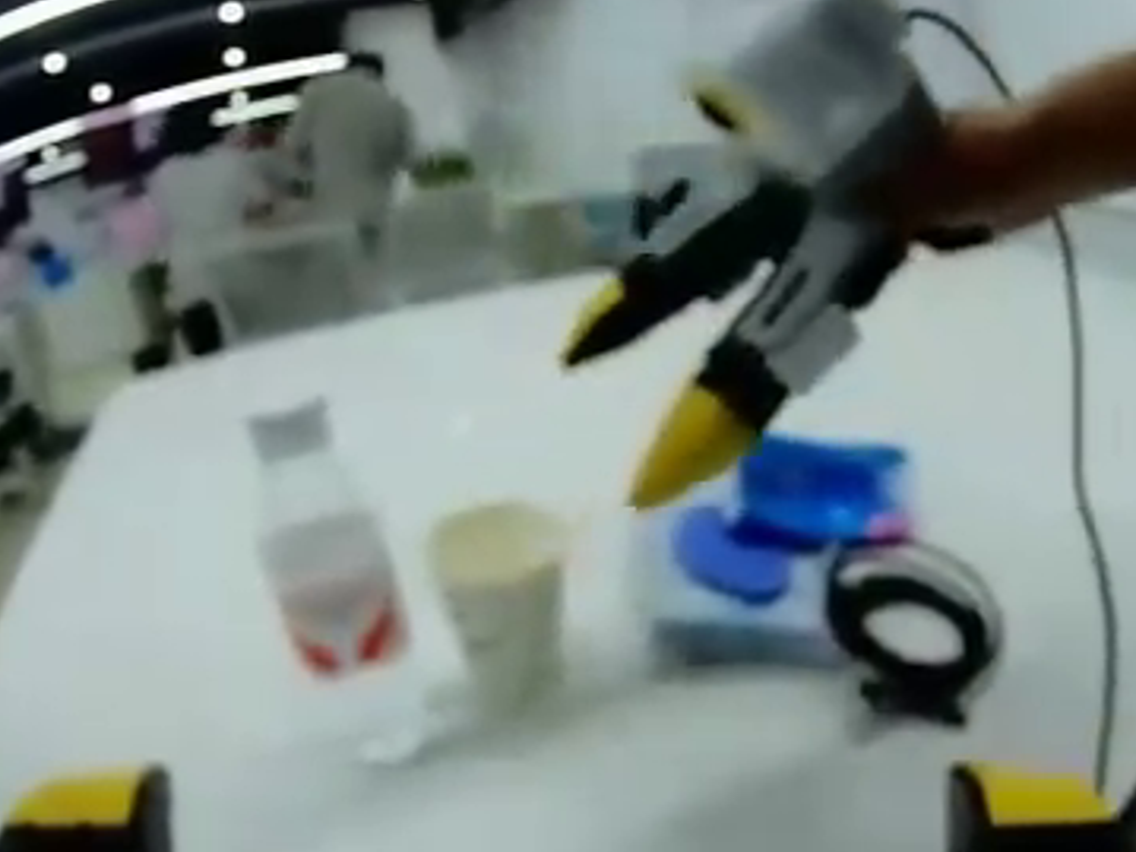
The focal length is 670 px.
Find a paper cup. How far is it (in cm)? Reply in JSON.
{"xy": [495, 555], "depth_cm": 31.1}
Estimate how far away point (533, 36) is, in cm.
453.3
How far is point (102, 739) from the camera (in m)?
0.308
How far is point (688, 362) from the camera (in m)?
0.777
